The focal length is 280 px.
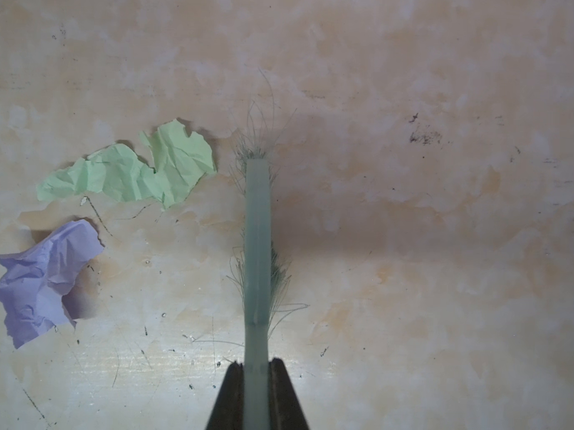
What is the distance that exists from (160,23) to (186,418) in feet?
0.932

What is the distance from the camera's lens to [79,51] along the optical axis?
0.199 meters

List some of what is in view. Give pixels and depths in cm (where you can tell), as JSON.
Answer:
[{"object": "teal brush", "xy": [256, 238]}, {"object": "green scrap", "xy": [131, 173], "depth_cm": 20.1}]

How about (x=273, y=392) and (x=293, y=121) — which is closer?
(x=273, y=392)

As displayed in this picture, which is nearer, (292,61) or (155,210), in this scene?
(155,210)

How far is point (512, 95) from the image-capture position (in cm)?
25.2

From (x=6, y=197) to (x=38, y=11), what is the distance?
0.136 m

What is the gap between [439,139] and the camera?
240 millimetres

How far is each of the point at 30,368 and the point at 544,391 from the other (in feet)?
1.292

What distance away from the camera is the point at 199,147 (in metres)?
0.201

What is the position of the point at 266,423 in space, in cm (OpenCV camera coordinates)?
(-0.6, 5.0, 7.1)

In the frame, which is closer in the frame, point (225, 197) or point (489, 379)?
point (225, 197)

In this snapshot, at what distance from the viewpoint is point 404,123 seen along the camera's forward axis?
236mm

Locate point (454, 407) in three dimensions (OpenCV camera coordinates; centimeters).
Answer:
(12.8, 14.0, 23.3)

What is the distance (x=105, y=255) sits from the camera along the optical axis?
7.75 inches

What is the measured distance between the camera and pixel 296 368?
215mm

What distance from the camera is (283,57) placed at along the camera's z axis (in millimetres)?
223

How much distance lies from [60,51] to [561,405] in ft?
1.538
